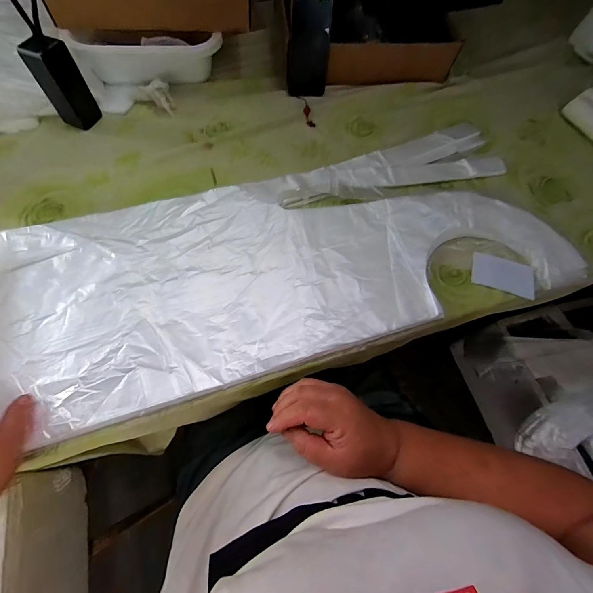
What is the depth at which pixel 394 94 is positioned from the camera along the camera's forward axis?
0.604 meters

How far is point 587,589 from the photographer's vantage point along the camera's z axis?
189mm

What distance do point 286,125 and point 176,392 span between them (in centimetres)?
51.9

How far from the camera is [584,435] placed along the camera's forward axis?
759mm

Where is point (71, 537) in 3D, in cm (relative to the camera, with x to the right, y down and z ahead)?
(-32.2, 34.2, 43.0)

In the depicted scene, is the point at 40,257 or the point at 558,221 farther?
the point at 558,221

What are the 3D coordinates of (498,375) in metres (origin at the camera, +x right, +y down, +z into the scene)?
(0.582, 0.225, 0.899)

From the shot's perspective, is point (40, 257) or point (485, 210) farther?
point (485, 210)

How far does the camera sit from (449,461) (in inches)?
12.89

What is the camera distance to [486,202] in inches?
19.31

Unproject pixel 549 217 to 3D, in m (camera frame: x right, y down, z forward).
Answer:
(0.428, -0.136, 0.512)

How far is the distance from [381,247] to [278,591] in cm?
39.4

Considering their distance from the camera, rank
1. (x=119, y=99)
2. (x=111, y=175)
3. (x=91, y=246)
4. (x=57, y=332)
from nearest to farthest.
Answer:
(x=57, y=332)
(x=91, y=246)
(x=111, y=175)
(x=119, y=99)

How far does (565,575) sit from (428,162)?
0.542 m

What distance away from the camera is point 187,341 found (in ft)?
1.249

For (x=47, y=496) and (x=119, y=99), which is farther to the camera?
(x=119, y=99)

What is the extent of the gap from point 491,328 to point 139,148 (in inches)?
37.96

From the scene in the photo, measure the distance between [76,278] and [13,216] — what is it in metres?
0.180

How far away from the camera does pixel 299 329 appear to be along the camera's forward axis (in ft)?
1.300

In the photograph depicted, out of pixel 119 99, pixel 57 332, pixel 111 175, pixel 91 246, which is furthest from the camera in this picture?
pixel 119 99

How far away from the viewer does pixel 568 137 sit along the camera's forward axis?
56.5 centimetres

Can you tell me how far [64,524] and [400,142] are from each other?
2.676 ft

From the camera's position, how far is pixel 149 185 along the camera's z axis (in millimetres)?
477
